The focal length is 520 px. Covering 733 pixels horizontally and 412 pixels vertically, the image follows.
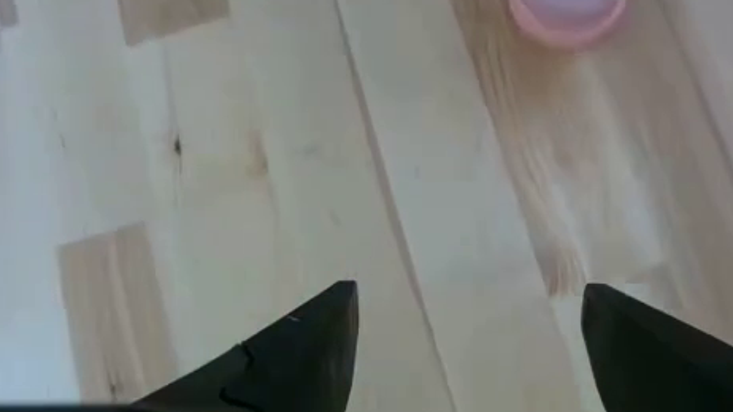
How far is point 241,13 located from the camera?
0.722 ft

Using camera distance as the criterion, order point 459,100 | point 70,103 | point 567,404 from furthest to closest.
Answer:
point 70,103, point 459,100, point 567,404

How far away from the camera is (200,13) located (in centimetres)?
22.3

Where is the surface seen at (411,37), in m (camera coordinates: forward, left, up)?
(0.205, -0.018, 0.067)

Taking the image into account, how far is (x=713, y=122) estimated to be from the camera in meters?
0.177

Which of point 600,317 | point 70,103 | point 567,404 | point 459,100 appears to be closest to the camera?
point 600,317

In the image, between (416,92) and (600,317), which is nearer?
(600,317)

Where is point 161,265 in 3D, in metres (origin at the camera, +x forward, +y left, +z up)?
(0.205, 0.078, -0.023)

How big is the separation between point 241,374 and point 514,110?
155mm

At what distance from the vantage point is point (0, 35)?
0.238 meters

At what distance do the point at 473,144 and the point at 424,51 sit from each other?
43 millimetres

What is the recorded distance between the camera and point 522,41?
0.196 m

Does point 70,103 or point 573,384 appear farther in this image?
point 70,103

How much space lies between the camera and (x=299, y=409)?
72 mm

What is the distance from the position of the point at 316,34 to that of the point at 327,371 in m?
0.161

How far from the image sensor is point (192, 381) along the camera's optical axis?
6.7 centimetres

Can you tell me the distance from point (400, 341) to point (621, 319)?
0.358 feet

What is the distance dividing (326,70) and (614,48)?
11.3cm

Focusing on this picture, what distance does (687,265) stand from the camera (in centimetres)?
17.0

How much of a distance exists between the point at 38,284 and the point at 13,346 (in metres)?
0.024

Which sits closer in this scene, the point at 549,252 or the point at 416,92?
the point at 549,252

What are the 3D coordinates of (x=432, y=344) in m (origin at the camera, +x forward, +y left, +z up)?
(0.181, -0.024, -0.049)

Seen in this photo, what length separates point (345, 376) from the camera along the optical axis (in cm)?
9.4
